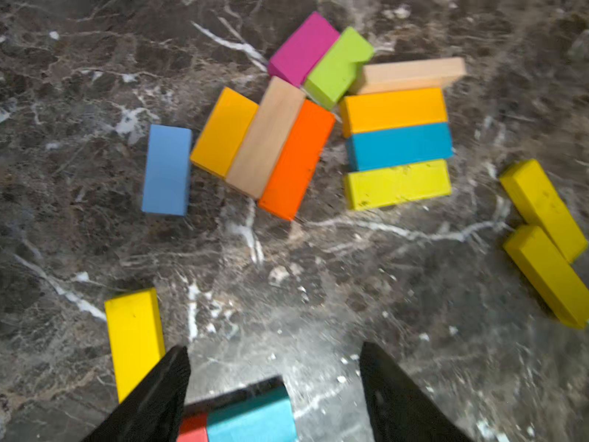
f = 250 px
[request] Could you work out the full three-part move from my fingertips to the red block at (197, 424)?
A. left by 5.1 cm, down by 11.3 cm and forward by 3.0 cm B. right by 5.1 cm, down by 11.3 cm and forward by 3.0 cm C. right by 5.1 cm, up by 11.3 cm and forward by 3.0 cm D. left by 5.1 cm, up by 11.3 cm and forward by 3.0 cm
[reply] A.
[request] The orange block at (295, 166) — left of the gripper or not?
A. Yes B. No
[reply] B.
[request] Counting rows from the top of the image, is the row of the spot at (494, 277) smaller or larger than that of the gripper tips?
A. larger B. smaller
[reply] B.
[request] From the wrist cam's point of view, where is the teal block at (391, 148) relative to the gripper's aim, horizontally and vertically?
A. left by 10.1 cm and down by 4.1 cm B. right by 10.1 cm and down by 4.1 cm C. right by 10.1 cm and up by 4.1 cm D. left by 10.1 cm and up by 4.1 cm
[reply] C.
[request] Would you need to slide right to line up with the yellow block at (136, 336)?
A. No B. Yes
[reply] A.
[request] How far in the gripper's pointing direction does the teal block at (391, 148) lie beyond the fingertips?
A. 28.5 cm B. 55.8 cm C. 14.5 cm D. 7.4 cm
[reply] C.
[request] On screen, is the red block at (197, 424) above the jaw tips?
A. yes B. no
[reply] B.
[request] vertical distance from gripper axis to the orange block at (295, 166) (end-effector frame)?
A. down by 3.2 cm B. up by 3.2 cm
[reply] B.
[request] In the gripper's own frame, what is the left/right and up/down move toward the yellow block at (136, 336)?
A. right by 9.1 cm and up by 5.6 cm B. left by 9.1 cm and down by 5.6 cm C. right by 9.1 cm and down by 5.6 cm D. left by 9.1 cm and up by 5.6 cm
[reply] B.
